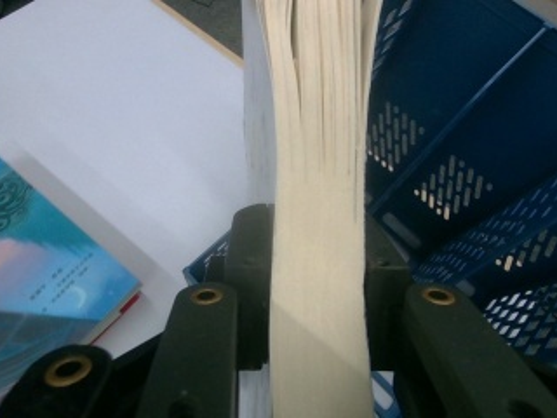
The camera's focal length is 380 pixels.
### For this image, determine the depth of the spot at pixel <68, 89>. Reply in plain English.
49.6 cm from the camera.

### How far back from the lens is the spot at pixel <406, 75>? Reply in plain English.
34.6 cm or so.

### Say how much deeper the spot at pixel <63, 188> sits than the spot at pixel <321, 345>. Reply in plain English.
Looks like 37.0 cm.

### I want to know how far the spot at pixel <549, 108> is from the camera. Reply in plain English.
I'd estimate 27.7 cm.

